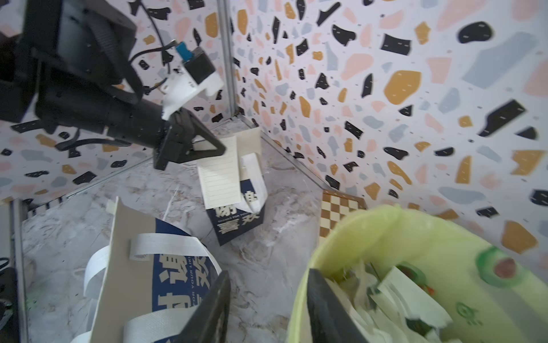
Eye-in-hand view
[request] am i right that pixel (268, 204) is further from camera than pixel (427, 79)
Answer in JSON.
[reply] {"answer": true}
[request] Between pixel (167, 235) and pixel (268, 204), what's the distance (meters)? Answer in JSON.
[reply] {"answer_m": 0.336}
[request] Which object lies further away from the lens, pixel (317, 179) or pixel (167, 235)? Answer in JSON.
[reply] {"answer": "pixel (317, 179)"}
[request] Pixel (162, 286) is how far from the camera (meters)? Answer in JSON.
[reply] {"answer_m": 0.267}
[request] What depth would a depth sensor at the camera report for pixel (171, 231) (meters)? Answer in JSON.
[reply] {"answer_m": 0.332}
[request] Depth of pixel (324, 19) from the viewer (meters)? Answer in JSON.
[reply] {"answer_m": 0.421}
